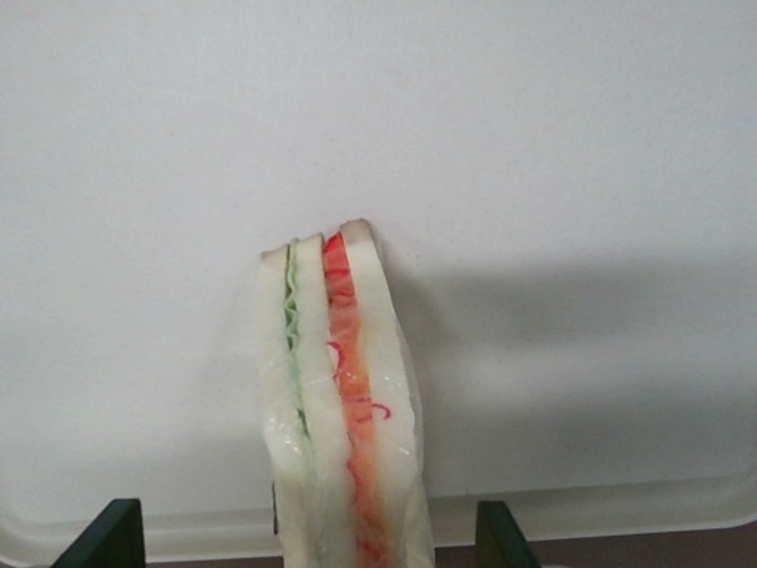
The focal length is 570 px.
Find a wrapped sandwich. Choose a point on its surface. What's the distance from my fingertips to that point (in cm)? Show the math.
Where the fingertips would meet: at (314, 509), depth ≈ 16.3 cm
Wrapped sandwich: at (338, 452), depth ≈ 16.9 cm
Ahead = object depth - fingertip depth = 16.9 - 16.3 = 0.6 cm
Right of the fingertips ≈ 0.7 cm
Down from the fingertips ≈ -1.5 cm
Total distance = √(ahead² + right² + down²) = √(0.6² + 0.7² + (-1.5)²) = 1.8 cm
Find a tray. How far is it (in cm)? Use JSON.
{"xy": [102, 186], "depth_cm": 23.5}
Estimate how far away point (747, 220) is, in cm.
21.9
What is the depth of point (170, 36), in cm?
21.8
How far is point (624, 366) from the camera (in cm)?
23.8
